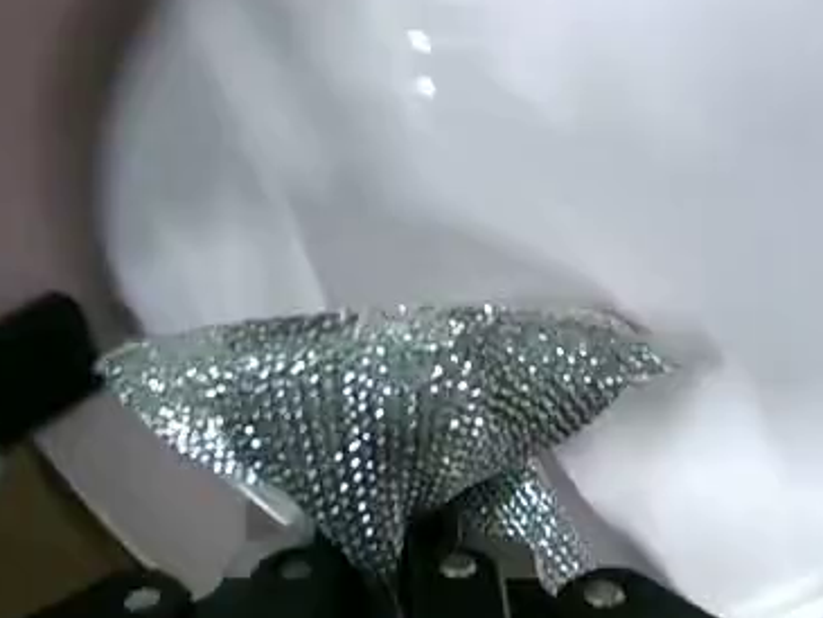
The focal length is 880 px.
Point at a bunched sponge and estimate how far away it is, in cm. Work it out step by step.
Location: (382, 404)
Opposite edges: (381, 576), (388, 314)
Span in pixels = √((388 − 381)² + (576 − 314)²) = 262 px
Actual span ≈ 3.5 cm
Distance from the camera = focal length × actual span / span in pixels = 880 × 3.5 / 262 = 11.8 cm
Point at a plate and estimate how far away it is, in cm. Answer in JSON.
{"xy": [632, 116], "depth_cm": 12.4}
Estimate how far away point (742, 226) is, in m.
0.13
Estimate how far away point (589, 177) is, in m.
0.13
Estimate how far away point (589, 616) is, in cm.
9.8
